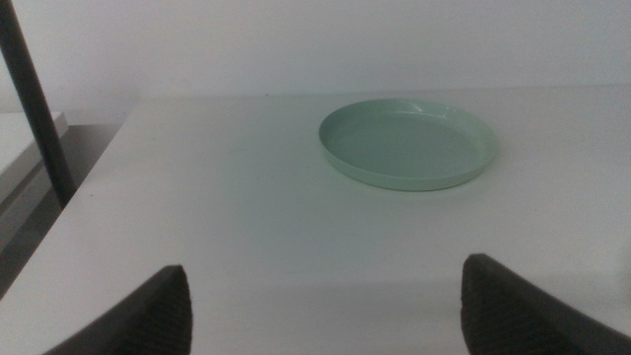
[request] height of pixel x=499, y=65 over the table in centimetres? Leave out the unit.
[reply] 3.8
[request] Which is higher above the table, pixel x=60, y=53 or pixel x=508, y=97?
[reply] pixel x=60, y=53
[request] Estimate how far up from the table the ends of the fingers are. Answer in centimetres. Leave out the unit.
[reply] 14.6
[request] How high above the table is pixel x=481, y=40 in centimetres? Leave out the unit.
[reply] 7.3
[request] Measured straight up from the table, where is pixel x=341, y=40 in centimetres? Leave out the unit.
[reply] 7.8
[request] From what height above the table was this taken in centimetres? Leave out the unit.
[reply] 23.5
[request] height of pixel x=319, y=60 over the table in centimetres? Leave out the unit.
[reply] 5.2
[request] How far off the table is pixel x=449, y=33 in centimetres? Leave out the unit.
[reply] 8.4
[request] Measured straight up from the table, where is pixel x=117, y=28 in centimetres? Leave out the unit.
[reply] 10.0
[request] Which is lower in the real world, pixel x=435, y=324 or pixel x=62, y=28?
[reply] pixel x=435, y=324
